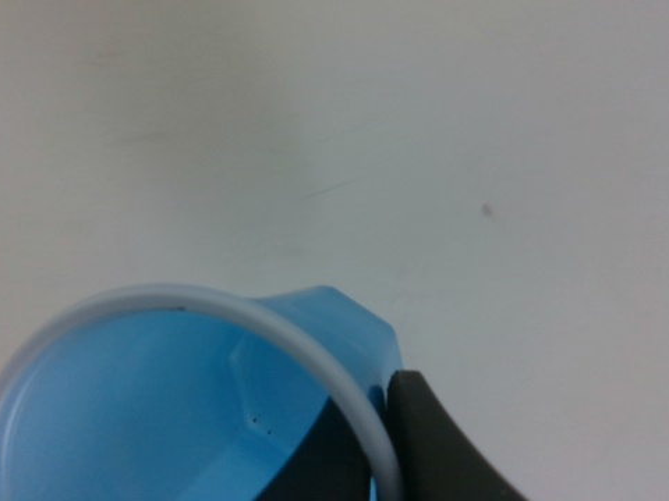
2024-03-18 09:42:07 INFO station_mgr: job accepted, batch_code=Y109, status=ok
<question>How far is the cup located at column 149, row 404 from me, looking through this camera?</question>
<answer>From where the picture was taken, the cup located at column 149, row 404 is about 15.8 cm away.</answer>
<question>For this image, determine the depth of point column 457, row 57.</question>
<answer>The distance from the camera to point column 457, row 57 is 23.7 cm.</answer>
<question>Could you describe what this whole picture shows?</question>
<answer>A blue, cup-like object with a pale rim fills the lower left of the view, and something dark shows at the bottom, partly seen through it. Behind them is a plain, pale grey-white surface with a few faint marks and a small dark speck. The image is rather blurry.</answer>
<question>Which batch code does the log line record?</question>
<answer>Y109</answer>
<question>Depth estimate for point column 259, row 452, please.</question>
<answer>The distance between the camera and point column 259, row 452 comes out to 18.5 cm.</answer>
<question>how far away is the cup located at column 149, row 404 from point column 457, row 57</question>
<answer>A string stretched from point column 457, row 57 to the cup located at column 149, row 404 would measure 16.4 cm.</answer>
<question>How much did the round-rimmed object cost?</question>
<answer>Can't tell from the photo.</answer>
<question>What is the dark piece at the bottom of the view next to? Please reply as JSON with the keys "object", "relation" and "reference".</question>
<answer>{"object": "dark piece", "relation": "next to", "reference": "blue cup"}</answer>
